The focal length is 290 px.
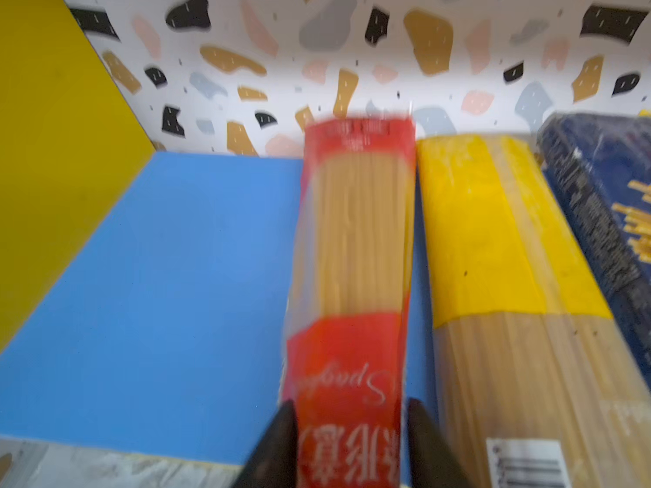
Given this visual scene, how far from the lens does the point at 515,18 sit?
0.825 feet

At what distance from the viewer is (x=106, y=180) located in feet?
0.751

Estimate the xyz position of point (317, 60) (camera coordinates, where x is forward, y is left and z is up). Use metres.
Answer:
(0.312, 0.007, 0.178)

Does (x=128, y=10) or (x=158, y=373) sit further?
(x=128, y=10)

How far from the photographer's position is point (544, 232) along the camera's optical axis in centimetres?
14.4

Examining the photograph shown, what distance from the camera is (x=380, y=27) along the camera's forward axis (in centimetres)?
27.9

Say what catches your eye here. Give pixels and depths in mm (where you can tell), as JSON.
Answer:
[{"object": "red-ended spaghetti bag", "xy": [350, 258]}, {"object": "yellow bag", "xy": [486, 258], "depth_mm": 139}, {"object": "dark blue Barilla box", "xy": [649, 266], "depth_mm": 124}]

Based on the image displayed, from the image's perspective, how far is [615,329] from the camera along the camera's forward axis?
0.113 metres

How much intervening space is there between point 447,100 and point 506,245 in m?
0.233

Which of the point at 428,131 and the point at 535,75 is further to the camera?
the point at 428,131

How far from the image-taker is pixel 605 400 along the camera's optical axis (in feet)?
0.313

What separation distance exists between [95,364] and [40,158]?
116 mm

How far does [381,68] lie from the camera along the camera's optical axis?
30.5 cm

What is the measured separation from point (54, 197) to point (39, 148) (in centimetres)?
2.6

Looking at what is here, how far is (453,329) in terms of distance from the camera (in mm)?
127

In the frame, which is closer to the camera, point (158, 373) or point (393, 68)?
point (158, 373)

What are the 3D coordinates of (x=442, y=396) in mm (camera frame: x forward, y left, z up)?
(120, -51, -62)

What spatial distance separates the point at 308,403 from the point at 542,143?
24.0cm
